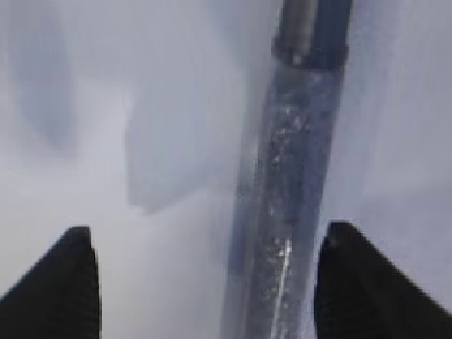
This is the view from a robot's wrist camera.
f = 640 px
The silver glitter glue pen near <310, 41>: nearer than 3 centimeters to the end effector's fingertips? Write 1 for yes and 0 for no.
0
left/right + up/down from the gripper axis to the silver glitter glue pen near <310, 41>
right by 1.9 centimeters, up by 3.8 centimeters
